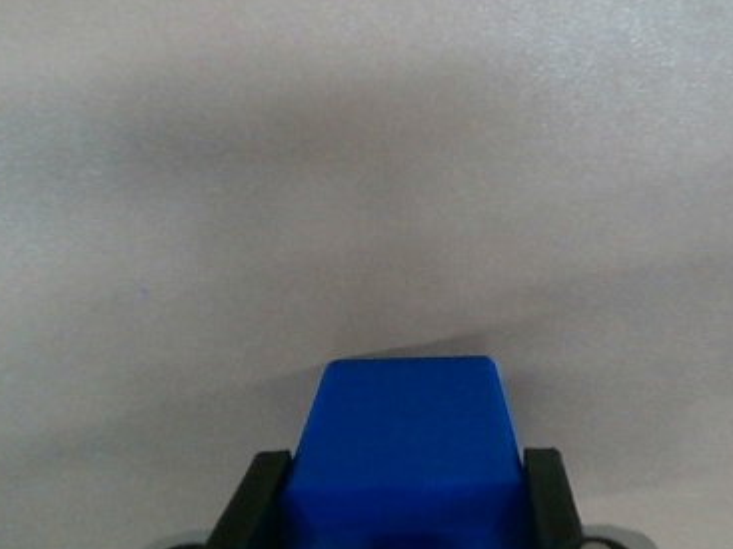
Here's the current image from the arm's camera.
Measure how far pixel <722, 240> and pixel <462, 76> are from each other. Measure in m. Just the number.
0.080
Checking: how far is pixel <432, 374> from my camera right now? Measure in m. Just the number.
0.194
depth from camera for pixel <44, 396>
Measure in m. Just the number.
0.223
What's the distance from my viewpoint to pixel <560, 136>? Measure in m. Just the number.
0.191
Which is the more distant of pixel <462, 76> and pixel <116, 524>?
pixel <116, 524>
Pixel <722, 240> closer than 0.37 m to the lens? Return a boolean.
true
